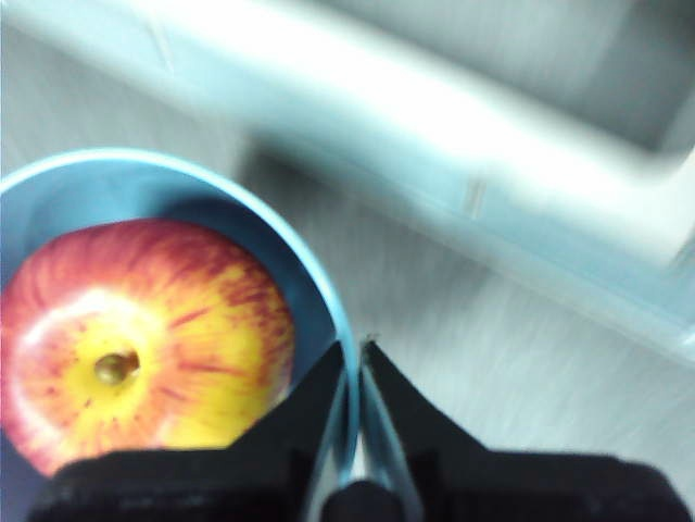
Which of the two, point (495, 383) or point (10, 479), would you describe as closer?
point (10, 479)

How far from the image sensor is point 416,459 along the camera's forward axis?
0.230 feet

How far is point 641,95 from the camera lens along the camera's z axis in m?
0.183

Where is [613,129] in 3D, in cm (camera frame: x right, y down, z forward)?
(9.7, -4.9, 18.7)

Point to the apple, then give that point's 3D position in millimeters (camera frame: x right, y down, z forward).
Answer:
[147,343], at (-51, 20, 120)

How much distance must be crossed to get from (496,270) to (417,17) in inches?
4.18

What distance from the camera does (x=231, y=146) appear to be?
219 millimetres

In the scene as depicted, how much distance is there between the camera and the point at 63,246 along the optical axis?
0.416 ft

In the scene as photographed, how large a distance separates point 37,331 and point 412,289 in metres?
0.135

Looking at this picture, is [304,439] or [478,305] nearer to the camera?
[304,439]

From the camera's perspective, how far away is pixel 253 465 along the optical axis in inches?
2.19

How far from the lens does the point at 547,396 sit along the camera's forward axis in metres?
0.202

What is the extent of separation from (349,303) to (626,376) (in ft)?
0.377

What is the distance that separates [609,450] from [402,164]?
0.470ft

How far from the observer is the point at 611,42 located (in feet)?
0.600

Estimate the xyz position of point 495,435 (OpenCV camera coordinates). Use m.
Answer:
(0.059, 0.074, 0.207)

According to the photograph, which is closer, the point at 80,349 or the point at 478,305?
the point at 80,349

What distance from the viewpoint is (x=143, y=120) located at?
0.746 ft
